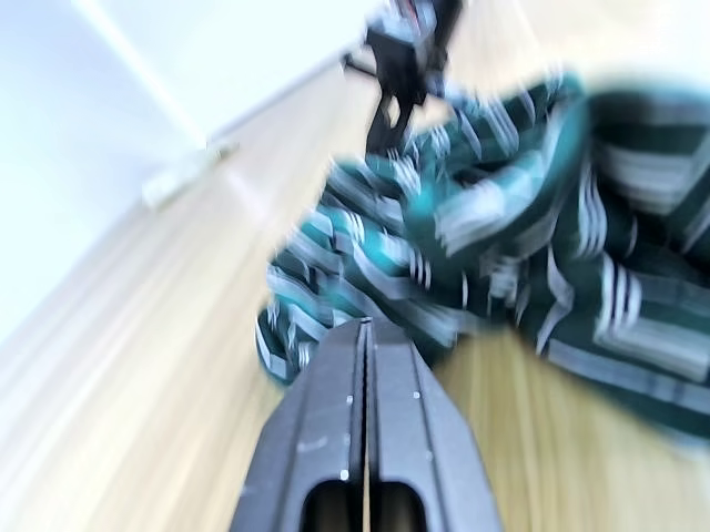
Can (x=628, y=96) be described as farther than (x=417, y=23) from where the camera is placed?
No

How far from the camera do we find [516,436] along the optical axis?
0.122 m

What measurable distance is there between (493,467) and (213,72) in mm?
985

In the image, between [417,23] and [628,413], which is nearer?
[628,413]

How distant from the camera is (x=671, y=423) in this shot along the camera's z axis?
10.5cm

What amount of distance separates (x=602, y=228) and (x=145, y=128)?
3.368 feet

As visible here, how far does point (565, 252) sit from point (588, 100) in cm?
3.5

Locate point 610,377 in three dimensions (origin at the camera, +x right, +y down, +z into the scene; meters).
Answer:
(0.066, 0.023, 0.088)

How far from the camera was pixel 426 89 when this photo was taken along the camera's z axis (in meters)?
0.262

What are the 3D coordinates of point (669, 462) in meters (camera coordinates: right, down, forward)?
(0.094, 0.053, 0.100)

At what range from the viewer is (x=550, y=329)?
94mm

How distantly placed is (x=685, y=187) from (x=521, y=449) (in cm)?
9.5

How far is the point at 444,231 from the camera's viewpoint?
8.1 cm

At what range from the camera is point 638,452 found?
0.104 meters

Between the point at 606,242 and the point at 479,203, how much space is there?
3.7 centimetres

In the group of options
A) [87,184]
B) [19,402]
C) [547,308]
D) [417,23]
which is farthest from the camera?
[87,184]

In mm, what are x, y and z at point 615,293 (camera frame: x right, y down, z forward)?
(62, 1, 82)

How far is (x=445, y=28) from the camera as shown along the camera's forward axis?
242mm

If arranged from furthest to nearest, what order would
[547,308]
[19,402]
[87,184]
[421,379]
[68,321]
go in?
[87,184] > [68,321] > [19,402] > [547,308] > [421,379]

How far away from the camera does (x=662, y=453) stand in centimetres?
10.2

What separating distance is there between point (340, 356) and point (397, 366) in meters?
0.012

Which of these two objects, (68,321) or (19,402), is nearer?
(19,402)

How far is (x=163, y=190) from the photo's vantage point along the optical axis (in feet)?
2.127
